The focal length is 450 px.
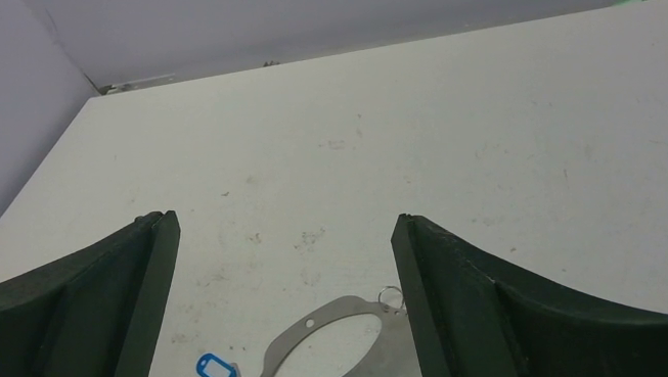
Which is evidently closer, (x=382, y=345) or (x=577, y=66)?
(x=382, y=345)

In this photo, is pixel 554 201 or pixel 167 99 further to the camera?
pixel 167 99

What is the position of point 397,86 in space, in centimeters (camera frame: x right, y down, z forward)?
(8.7, -14.2, 62.1)

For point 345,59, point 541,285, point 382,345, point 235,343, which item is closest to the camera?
point 541,285

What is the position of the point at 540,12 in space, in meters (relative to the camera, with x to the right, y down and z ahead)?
(0.299, -0.256, 0.658)

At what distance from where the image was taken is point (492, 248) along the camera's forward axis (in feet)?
1.398

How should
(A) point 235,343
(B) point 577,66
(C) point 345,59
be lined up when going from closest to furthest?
(A) point 235,343, (B) point 577,66, (C) point 345,59

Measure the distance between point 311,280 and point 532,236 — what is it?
0.213 m

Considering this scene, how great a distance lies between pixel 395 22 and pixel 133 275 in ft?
2.223

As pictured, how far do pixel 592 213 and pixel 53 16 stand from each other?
0.925 metres

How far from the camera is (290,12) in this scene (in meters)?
0.717

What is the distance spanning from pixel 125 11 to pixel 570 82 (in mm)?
720

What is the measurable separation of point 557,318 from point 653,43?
604 millimetres

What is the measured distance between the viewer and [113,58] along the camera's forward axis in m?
0.860

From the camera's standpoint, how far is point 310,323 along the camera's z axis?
1.409ft

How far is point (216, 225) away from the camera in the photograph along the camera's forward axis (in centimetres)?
54.9

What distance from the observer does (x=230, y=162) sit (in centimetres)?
61.9

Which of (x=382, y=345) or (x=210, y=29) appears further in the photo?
(x=210, y=29)

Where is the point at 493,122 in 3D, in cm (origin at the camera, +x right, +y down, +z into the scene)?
(18.2, -7.7, 52.6)

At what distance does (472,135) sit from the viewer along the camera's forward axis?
52.3 centimetres

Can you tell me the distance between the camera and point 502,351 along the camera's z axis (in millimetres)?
81

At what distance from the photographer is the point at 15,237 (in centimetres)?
65.8

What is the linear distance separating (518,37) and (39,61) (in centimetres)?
84.5
